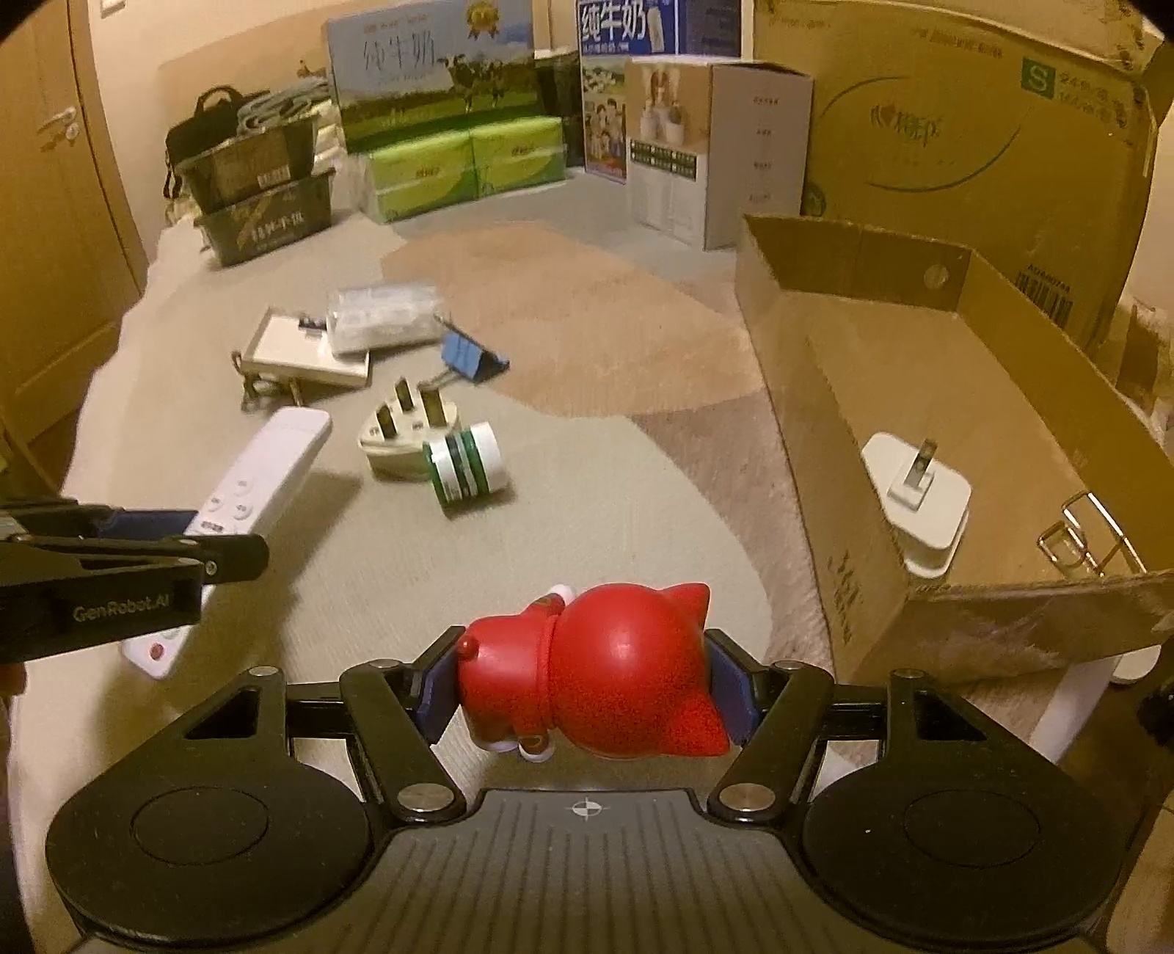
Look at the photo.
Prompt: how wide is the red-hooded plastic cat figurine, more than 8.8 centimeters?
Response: nope

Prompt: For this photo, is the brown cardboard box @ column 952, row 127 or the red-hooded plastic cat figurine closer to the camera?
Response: the red-hooded plastic cat figurine

